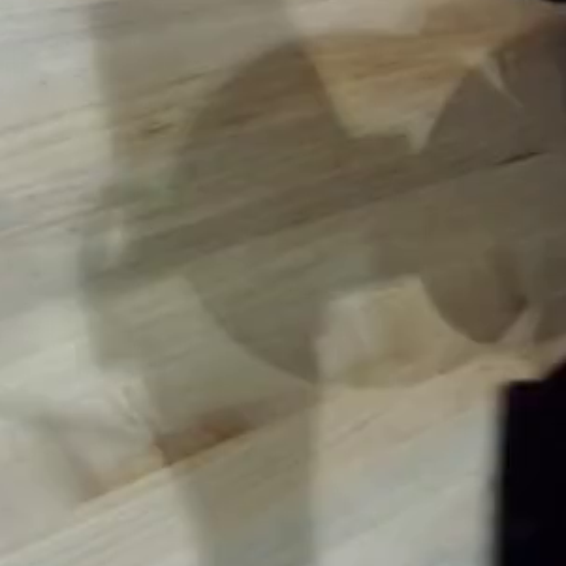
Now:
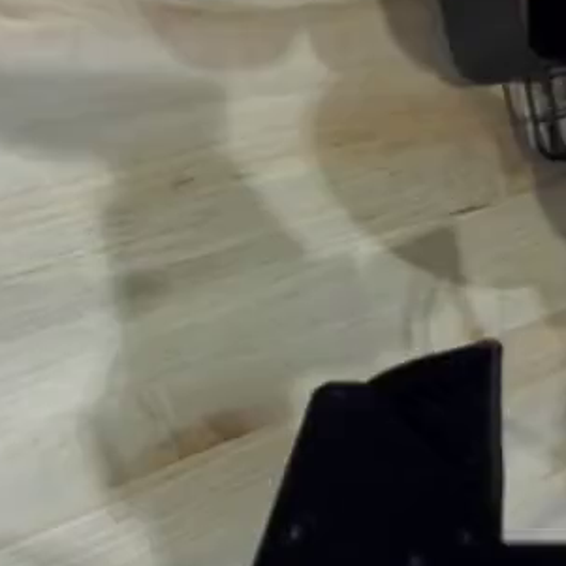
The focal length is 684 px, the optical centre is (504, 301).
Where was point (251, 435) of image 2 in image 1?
[251, 433]
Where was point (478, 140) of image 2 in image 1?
[539, 67]
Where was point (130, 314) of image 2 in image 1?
[98, 302]
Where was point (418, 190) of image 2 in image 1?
[460, 135]
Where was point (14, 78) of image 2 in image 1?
out of view
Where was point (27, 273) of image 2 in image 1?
out of view
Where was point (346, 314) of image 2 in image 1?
[367, 290]
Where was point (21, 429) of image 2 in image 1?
out of view
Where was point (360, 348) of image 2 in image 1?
[382, 329]
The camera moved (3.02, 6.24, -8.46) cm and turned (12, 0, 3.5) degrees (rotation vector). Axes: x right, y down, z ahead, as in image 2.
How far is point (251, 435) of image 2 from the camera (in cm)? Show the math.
In image 1: (251, 433)
Lens distortion: small
With the camera's turn undone = (251, 433) rotated by (-12, 0, -3.5) degrees = (247, 607)
Shift in y = 607 - 435 = 172 px
Pixels from centre = 607 - 301 = 306 px
Depth = (focal length * move down - pixels from centre * move ahead) / shift = (684 * 6.24 - 306 * (-8.46)) / 172 = (4268.16 - (-2588.76)) / 172 = 6856.92 / 172 = 39.9 cm
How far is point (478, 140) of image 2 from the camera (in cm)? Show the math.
In image 1: (539, 67)
Lens distortion: small
With the camera's turn undone = (539, 67) rotated by (-12, 0, -3.5) degrees = (528, 217)
Shift in y = 217 - 140 = 77 px
Pixels from centre = 217 - 301 = -84 px
Depth = (focal length * move down - pixels from centre * move ahead) / shift = (684 * 6.24 - (-84) * (-8.46)) / 77 = (4268.16 - 710.64) / 77 = 3557.52 / 77 = 46.2 cm
